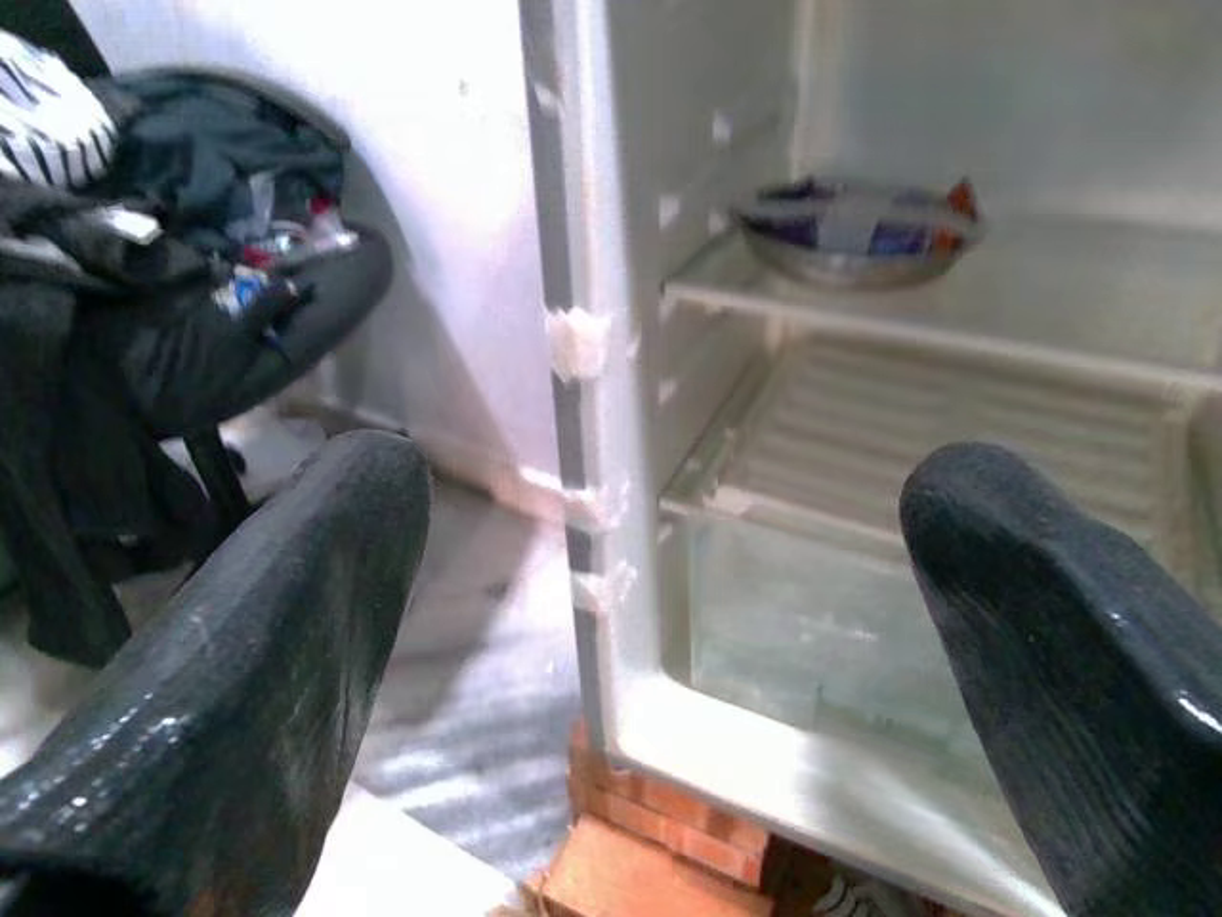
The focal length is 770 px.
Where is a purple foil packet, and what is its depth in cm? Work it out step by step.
Location: (860, 213)
Opposite edges: (748, 206), (970, 232)
Size in the image = √((970 − 748)² + (232 − 206)²) = 224 px
Physical size ≈ 14.7 cm
Depth = focal length × physical size / size in the image = 770 × 14.7 / 224 = 50.5 cm
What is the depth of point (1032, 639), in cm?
7.4
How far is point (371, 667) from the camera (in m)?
0.08
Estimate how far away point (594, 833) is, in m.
0.80
